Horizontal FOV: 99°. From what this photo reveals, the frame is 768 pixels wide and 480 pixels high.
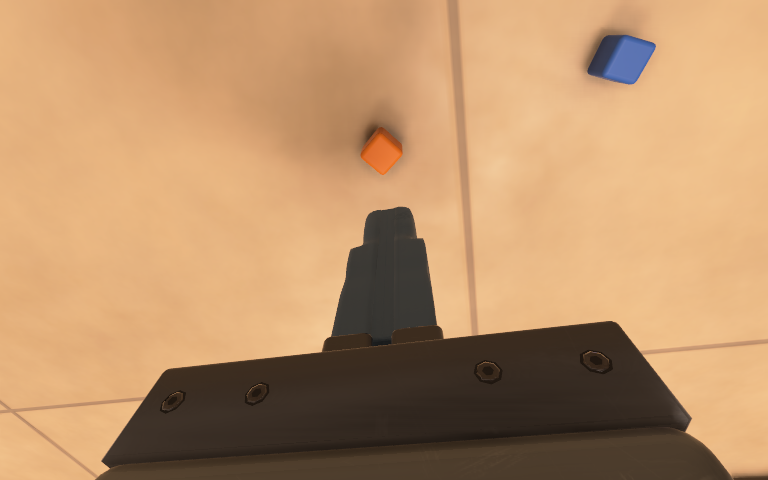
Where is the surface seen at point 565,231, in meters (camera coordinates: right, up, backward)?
(0.147, 0.007, -0.269)

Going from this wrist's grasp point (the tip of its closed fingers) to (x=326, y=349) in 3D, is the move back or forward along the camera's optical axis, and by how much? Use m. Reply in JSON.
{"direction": "back", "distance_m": 0.073}

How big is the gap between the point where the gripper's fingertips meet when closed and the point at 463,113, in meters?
0.120

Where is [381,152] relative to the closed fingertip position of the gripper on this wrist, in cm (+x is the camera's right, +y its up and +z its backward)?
(-0.6, 5.5, -6.5)

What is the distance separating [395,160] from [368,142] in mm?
22

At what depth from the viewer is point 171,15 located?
201mm

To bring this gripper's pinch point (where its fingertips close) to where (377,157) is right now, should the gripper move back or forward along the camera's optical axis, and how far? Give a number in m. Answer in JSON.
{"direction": "forward", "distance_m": 0.066}

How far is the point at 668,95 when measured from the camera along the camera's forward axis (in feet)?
0.704

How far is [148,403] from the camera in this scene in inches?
2.60

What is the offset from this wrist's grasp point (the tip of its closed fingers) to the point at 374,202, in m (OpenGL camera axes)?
(-0.012, 0.027, -0.108)

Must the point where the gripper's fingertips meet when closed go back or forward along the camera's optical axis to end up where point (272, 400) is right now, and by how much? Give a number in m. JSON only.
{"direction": "back", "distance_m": 0.092}

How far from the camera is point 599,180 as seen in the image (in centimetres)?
24.6

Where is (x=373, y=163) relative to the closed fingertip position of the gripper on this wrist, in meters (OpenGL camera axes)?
(-0.012, 0.049, -0.069)

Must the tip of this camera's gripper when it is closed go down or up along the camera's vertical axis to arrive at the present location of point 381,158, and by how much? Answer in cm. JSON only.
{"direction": "up", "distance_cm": 5.2}

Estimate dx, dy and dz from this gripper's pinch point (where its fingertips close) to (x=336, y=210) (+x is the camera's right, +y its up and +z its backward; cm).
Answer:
(-4.3, 2.1, -11.2)

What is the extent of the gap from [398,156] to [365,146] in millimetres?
24

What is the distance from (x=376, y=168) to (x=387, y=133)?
25mm

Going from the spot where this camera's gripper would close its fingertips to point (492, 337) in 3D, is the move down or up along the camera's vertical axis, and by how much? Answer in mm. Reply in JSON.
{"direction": "down", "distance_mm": 21}

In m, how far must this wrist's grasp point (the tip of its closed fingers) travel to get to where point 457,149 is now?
0.115

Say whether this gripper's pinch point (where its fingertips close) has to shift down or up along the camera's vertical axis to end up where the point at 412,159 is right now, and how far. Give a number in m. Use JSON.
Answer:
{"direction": "up", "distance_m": 0.057}
